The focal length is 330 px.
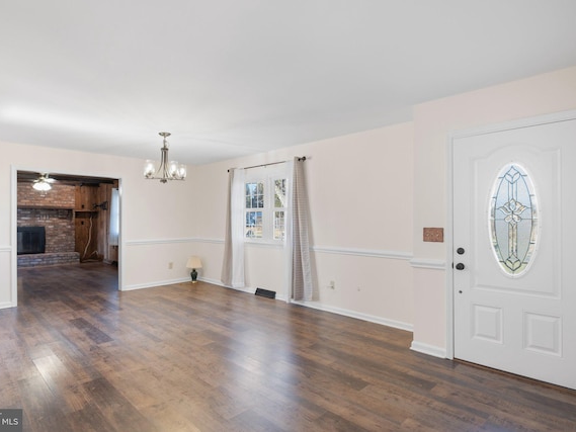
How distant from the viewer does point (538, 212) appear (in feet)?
9.22

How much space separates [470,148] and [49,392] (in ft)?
13.6

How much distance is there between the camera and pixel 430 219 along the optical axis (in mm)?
3381

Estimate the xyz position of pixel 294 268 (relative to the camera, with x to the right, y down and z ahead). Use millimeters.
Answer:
(87, 810, 5050)

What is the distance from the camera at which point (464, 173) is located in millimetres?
3173

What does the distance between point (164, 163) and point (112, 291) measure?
3112mm

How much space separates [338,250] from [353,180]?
39.9 inches

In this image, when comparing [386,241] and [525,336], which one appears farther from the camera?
[386,241]

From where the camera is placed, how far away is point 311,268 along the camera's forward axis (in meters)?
5.02

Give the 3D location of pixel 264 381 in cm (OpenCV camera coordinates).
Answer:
(-20, 138, 272)

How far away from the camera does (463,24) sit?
2.03m

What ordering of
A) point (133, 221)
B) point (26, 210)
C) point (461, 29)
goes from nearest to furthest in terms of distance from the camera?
point (461, 29)
point (133, 221)
point (26, 210)

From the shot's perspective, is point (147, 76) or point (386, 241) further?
point (386, 241)

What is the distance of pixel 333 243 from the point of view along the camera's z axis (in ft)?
15.8

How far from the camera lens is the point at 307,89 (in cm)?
298

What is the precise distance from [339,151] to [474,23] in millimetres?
2743

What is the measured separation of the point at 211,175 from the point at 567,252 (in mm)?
5854

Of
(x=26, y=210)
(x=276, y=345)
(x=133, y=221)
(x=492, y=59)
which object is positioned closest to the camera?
(x=492, y=59)

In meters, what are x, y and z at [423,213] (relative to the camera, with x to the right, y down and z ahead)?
(1.39, -0.02, 3.42)

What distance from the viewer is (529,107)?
2836 millimetres

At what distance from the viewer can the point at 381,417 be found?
225cm

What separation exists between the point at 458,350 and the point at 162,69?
3612 millimetres

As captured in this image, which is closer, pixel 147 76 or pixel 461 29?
pixel 461 29
